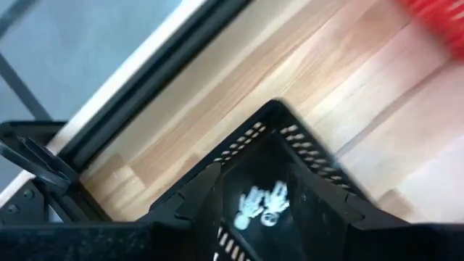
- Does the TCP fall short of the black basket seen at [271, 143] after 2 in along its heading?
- Yes
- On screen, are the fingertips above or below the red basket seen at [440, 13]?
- Below
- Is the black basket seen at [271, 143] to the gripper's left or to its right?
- Right
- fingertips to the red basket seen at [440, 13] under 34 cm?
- Yes
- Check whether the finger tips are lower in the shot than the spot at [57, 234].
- No
